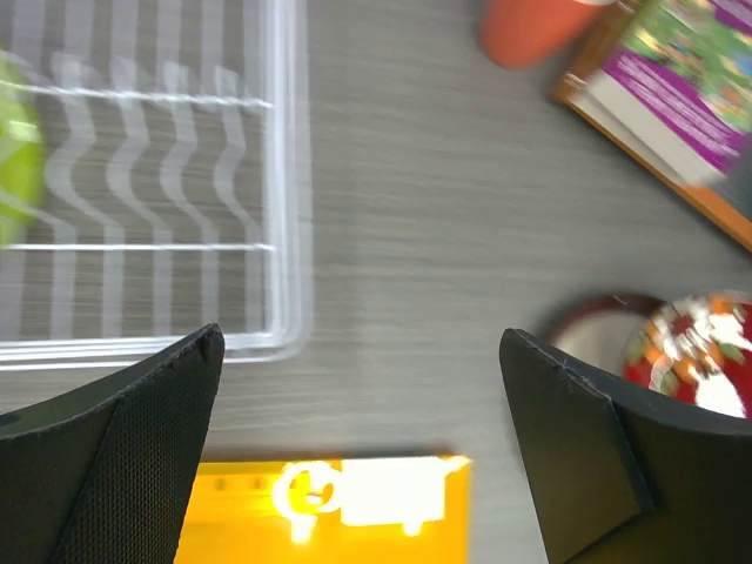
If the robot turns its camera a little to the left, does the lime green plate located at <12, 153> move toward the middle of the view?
Yes
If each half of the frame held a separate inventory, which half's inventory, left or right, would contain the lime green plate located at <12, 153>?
Left
